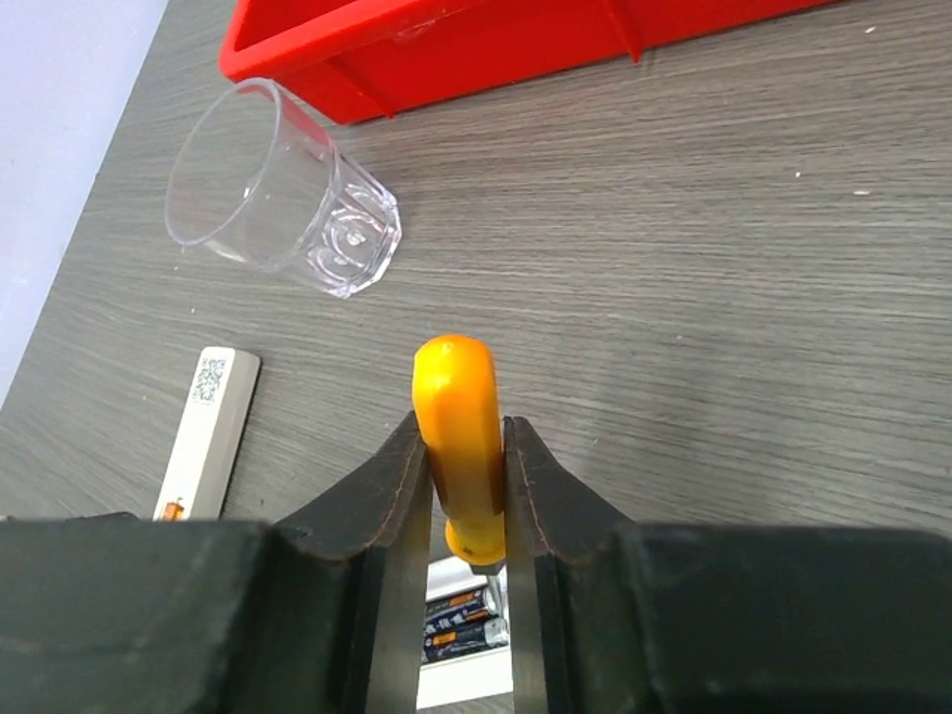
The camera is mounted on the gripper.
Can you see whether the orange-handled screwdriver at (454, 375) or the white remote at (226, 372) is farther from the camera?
the white remote
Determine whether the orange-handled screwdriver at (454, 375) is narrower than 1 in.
yes
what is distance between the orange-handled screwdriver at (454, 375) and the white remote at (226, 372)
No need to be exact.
27 cm
